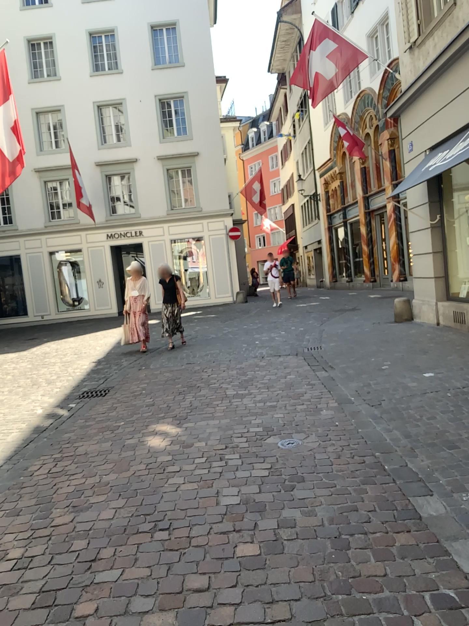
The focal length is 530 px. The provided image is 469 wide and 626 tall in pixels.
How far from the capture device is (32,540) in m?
2.81

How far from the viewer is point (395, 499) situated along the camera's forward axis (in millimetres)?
2885

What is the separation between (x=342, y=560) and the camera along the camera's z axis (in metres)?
2.33

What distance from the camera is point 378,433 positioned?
3961 millimetres

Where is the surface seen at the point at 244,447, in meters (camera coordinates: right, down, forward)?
(0.07, 1.01, 3.88)

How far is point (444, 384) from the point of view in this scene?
4.96 meters

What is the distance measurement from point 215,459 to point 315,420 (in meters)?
1.09

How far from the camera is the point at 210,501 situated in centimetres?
302

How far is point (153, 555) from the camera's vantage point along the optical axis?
2.48 meters

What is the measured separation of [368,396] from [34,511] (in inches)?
120

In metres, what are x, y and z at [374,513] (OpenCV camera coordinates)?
(0.72, 1.05, 2.73)

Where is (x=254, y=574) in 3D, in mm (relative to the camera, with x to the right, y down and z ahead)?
(80, 1132, 2260)

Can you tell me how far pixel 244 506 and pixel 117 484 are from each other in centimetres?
94

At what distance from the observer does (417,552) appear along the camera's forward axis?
235 cm

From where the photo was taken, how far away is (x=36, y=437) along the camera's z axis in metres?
4.88
